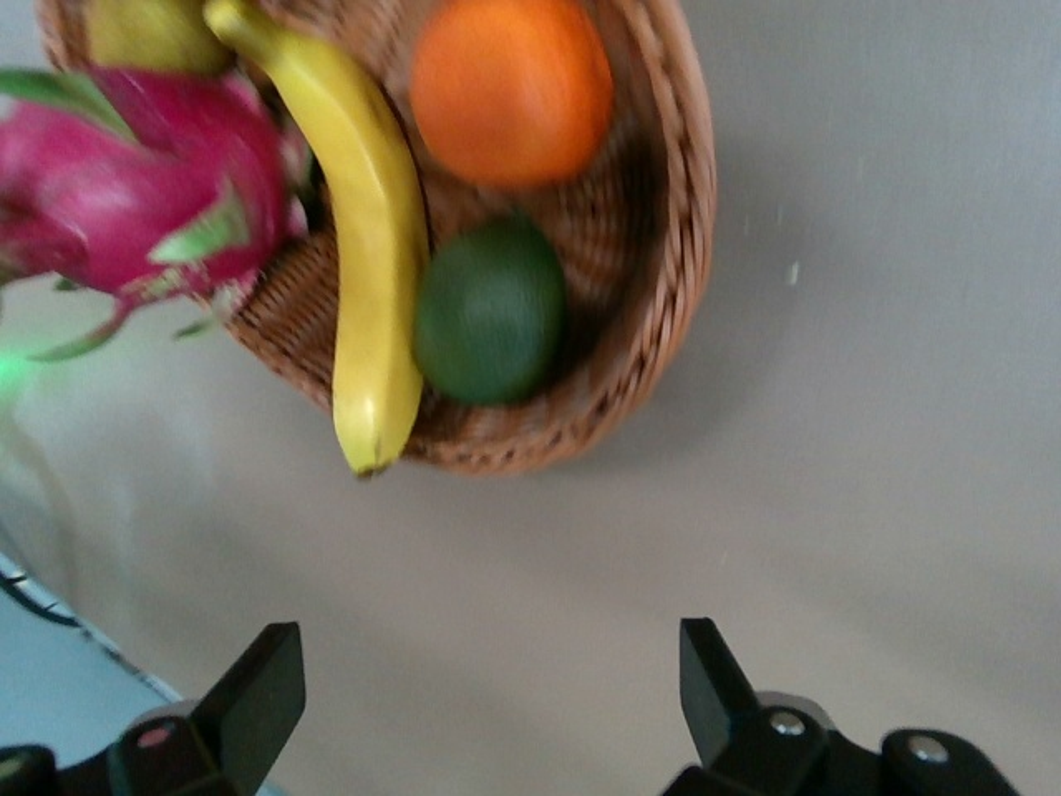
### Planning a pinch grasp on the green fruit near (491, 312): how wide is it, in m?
about 0.062 m

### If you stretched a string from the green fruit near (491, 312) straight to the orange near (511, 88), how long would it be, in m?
about 0.082 m

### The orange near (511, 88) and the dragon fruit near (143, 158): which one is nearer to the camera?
the orange

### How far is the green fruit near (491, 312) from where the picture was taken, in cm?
about 25.4 cm

